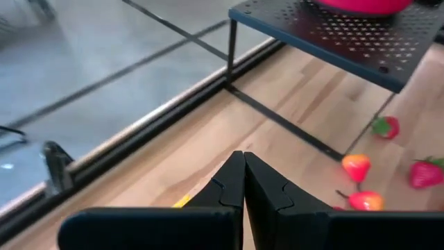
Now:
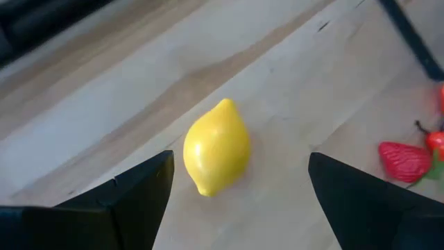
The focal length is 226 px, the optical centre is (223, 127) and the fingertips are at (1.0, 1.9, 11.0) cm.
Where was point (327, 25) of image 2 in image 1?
[251, 145]
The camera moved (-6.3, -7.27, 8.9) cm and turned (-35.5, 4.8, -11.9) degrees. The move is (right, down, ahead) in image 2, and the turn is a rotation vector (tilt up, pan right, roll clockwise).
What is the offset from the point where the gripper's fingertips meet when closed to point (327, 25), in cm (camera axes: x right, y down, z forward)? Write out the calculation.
Same point in image 1: (251, 145)
Lens distortion: small
With the camera's turn undone = (251, 145) rotated by (35.5, -4.8, 11.9) degrees = (246, -2)
Parallax in x = 246 - 327 = -81 px
Pixels from centre = 246 - 223 = 23 px
Depth = (focal length * move right - pixels from centre * move ahead) / parallax = (226 * (-6.3) - 23 * 8.9) / (-81) = (-1423.8 - 204.7) / (-81) = -1628.5 / (-81) = 20.1 cm
Right of the camera ≈ 9.4 cm
Down from the camera ≈ -9.1 cm
Offset = (right, down, depth) - fingertips = (9.4, -9.1, 20.1) - (1.0, 1.9, 11.0) = (8.4, -11.0, 9.1) cm
Between the fingers? no
